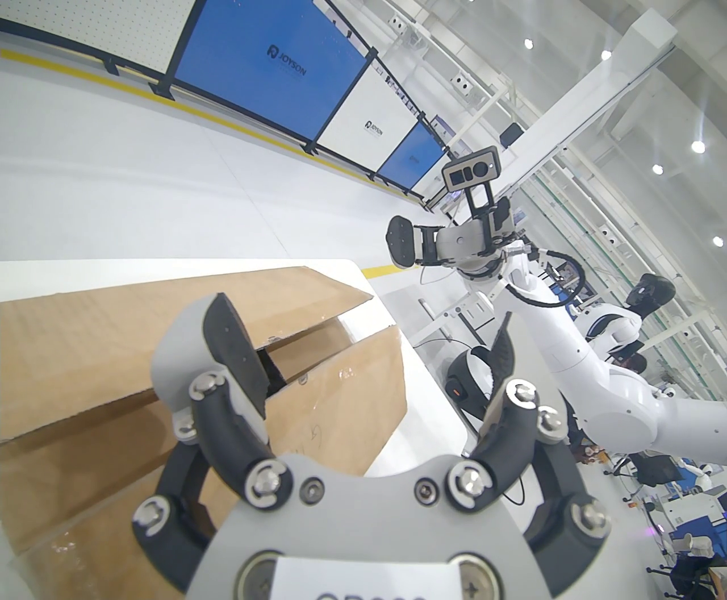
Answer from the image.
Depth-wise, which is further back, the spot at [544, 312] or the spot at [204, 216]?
the spot at [204, 216]

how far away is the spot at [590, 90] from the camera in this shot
4.49 meters

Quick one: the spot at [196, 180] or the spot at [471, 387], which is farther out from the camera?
the spot at [471, 387]

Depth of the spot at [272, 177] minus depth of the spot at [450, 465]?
2.03 meters

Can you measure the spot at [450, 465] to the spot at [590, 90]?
7.09 meters

